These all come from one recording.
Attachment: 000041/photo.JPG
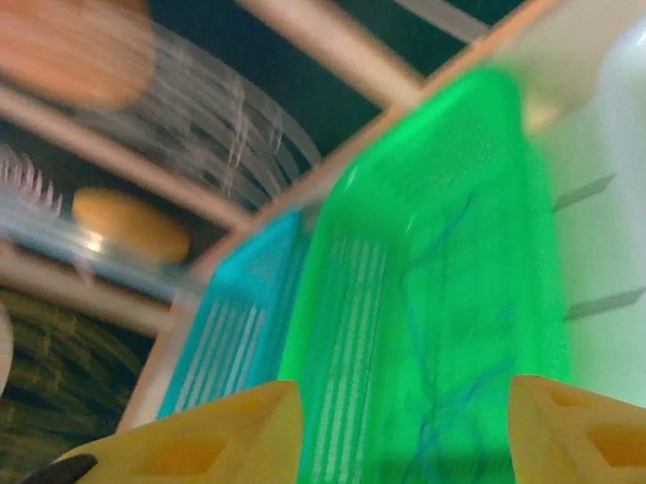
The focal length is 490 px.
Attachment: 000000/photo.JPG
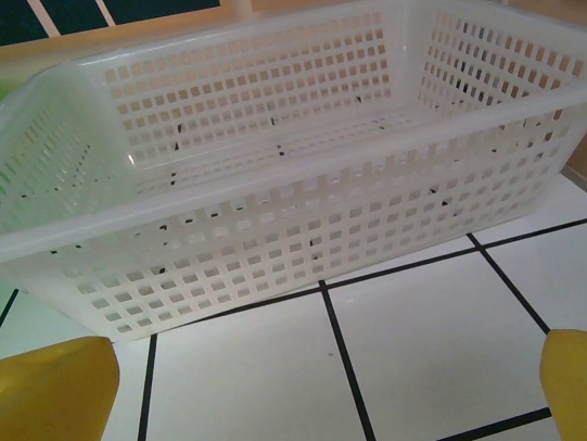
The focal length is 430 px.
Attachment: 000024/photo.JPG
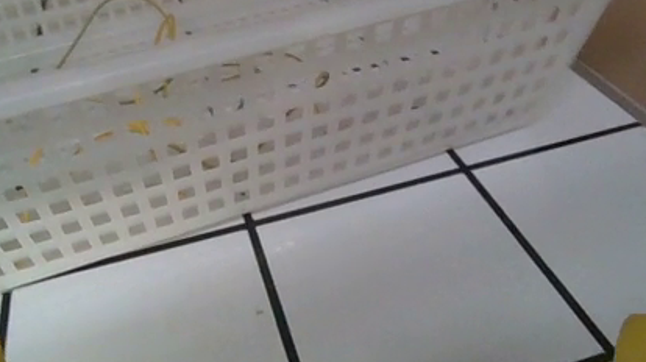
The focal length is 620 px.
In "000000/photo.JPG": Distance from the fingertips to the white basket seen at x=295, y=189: 9.7cm.
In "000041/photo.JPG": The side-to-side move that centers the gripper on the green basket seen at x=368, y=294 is 2.7cm to the left.
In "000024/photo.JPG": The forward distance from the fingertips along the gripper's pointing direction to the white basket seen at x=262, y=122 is 12.1cm.
